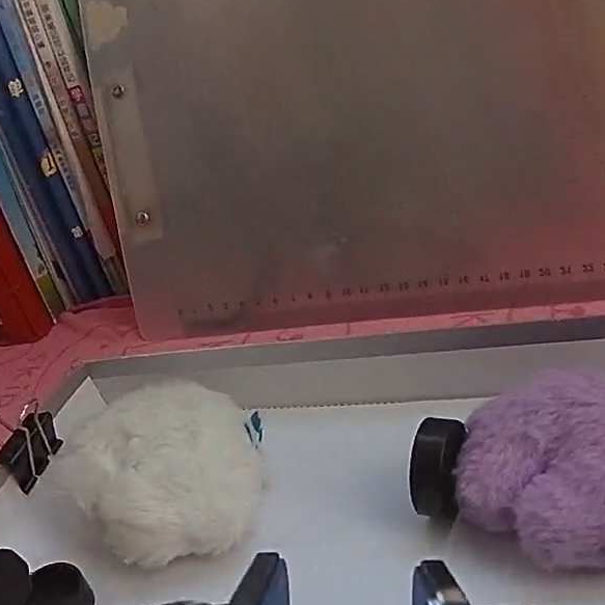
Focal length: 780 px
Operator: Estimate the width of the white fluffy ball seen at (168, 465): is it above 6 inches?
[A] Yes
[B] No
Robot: B
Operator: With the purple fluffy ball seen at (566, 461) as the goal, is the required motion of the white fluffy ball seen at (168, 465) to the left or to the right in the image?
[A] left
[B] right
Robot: B
